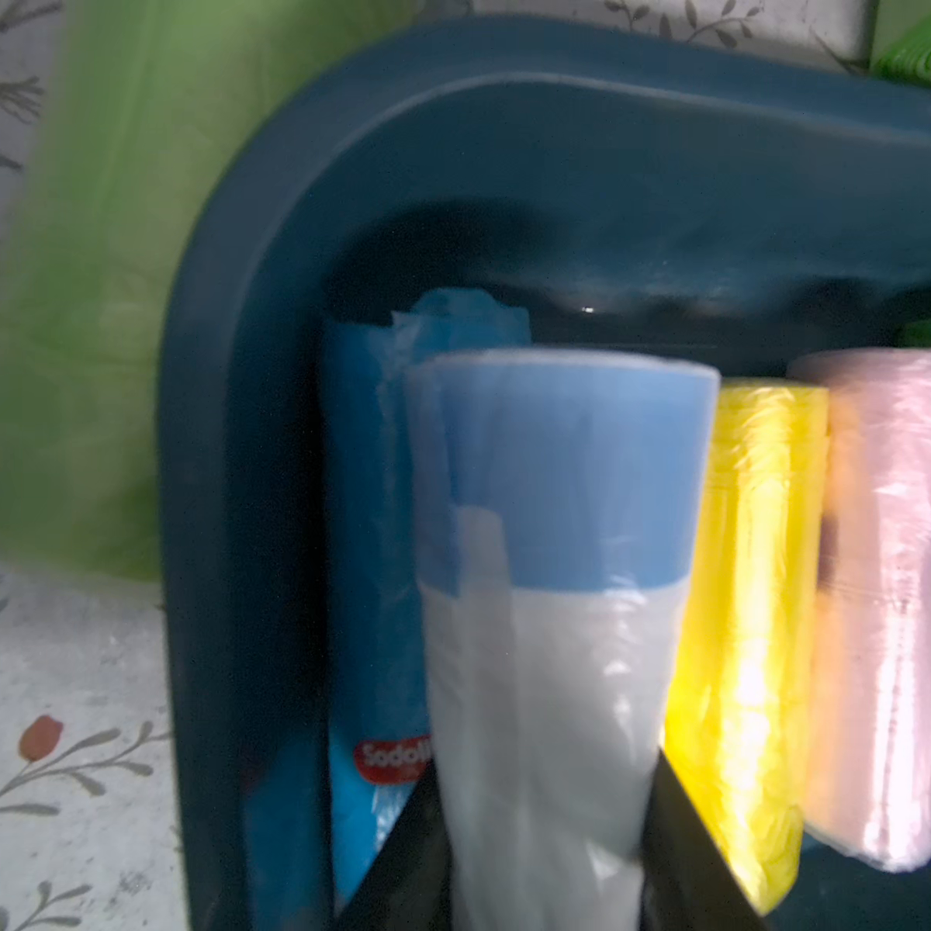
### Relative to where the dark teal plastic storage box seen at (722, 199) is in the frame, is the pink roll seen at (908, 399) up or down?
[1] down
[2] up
1

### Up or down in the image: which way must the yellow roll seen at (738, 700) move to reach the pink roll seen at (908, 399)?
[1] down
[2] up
2

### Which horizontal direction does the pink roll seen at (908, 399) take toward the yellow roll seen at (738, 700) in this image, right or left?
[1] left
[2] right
1

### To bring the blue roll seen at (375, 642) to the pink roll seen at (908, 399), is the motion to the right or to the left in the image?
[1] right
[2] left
1

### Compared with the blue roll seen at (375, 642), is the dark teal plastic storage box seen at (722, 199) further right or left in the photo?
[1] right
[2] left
1

